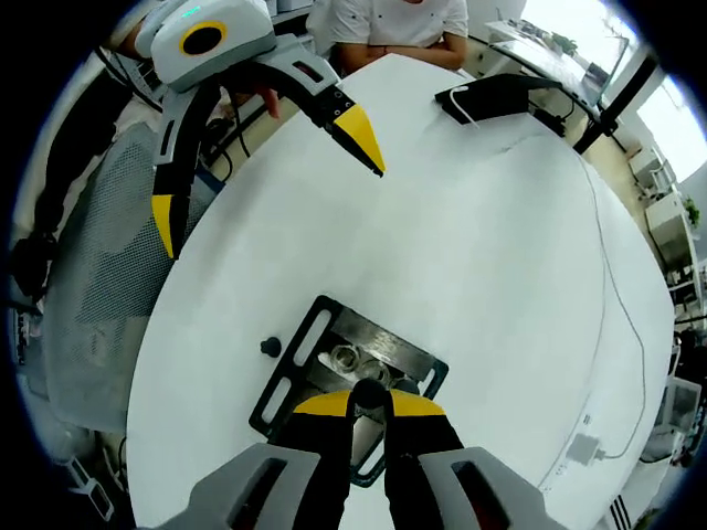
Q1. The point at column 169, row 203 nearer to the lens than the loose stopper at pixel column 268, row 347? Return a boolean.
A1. True

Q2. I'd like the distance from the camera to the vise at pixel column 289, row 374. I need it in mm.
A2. 190 mm.

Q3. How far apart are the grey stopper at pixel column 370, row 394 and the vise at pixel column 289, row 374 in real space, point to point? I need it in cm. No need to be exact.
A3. 11 cm.

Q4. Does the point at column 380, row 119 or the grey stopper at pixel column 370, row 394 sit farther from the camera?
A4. The point at column 380, row 119.

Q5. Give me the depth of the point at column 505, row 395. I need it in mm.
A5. 192 mm.

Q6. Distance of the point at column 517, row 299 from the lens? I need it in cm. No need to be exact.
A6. 21 cm.

